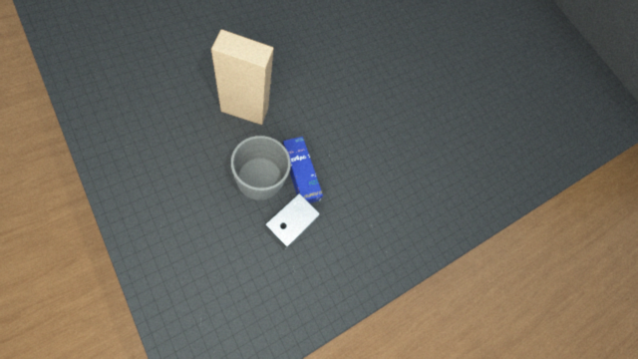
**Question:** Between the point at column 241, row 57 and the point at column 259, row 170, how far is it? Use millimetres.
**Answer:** approx. 232 mm

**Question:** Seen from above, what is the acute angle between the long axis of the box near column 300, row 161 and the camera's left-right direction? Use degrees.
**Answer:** approx. 71°

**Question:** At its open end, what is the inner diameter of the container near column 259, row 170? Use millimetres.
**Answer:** approx. 99 mm

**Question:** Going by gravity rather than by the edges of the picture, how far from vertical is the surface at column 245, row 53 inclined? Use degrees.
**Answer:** approx. 89°

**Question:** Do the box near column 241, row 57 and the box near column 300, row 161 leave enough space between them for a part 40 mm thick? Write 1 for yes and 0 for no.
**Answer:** 1

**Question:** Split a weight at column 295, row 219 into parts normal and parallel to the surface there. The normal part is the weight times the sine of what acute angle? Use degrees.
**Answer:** approx. 90°

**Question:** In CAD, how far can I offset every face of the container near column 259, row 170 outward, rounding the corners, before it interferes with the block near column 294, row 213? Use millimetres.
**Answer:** approx. 34 mm

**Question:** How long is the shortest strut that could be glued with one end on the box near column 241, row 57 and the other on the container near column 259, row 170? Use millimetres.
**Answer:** approx. 70 mm

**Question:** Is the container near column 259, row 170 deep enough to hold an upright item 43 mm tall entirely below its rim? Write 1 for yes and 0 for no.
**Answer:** 1

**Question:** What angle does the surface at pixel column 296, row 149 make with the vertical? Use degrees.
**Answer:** approx. 90°

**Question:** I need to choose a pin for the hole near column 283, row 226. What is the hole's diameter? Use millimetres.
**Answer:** approx. 14 mm

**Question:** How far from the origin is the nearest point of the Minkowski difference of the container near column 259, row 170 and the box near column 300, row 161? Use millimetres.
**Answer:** approx. 12 mm

